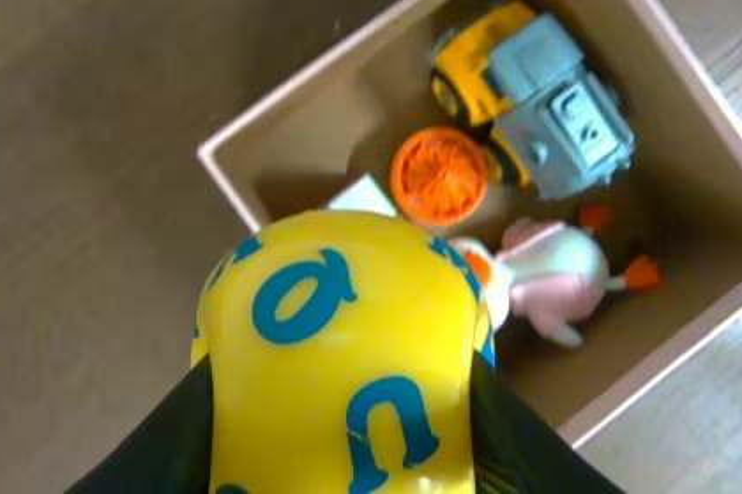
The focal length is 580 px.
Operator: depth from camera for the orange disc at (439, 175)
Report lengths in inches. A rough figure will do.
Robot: around 12 inches
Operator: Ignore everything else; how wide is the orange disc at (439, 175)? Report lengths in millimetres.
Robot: around 52 millimetres
